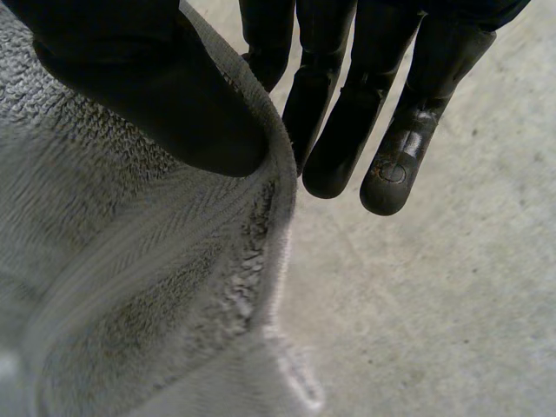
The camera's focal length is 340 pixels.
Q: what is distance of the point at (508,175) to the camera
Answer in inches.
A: 23.5
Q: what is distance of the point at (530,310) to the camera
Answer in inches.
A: 23.8
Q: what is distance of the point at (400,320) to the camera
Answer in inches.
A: 25.9
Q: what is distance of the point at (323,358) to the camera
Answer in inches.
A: 27.5
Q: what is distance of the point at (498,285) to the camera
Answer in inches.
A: 24.2
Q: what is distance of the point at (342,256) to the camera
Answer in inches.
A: 26.6
